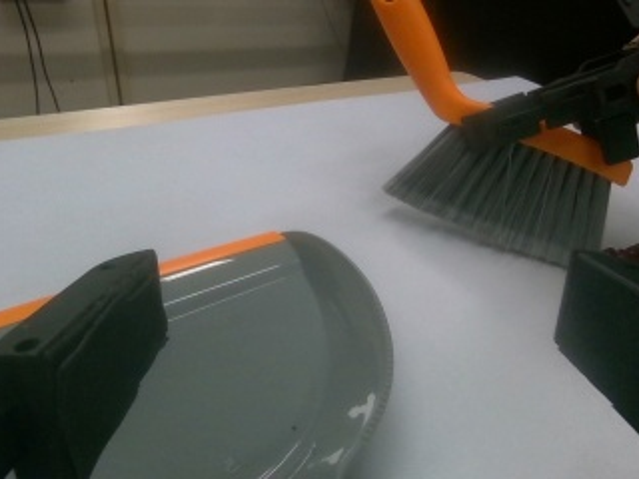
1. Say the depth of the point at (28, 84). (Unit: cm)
118
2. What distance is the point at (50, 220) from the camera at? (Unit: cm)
26
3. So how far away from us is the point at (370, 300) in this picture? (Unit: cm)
19
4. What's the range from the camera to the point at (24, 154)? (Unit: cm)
31
